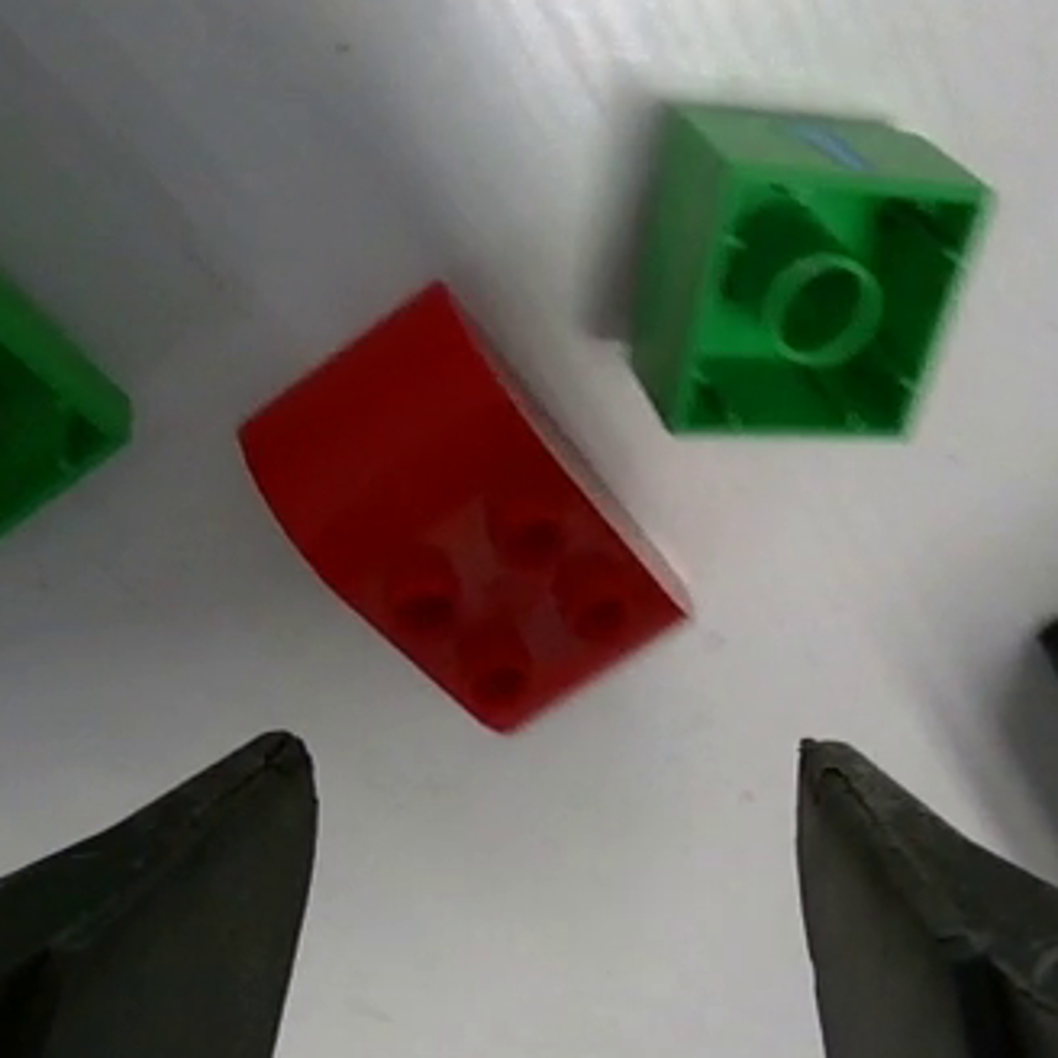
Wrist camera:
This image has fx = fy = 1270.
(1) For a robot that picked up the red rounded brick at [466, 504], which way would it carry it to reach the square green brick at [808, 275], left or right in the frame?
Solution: right
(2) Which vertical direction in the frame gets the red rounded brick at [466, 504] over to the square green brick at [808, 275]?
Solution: up
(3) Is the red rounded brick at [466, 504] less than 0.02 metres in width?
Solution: No
